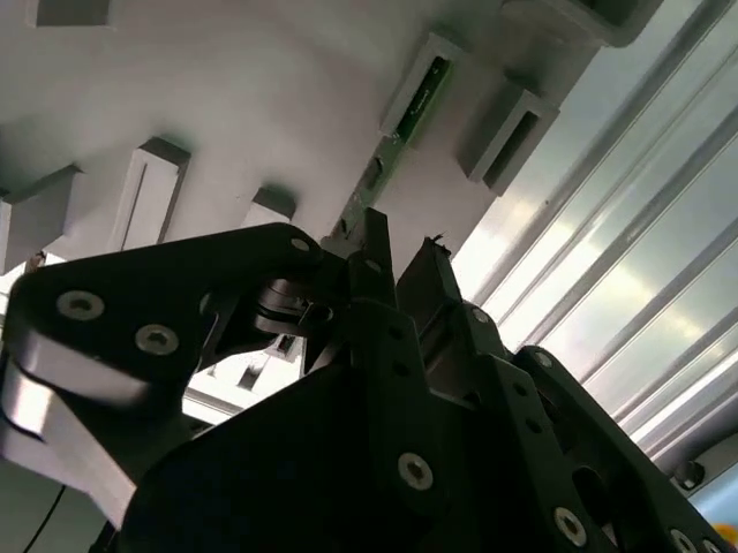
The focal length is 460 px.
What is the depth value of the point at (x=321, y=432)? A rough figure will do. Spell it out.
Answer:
Seventy-one millimetres.
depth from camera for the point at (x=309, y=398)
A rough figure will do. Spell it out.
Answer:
Seventy-six millimetres.
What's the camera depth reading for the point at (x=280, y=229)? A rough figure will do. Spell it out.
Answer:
One hundred fifteen millimetres.
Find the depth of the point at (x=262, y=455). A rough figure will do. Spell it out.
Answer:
Sixty-four millimetres.
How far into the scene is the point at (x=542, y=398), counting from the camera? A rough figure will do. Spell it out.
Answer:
One hundred ten millimetres.
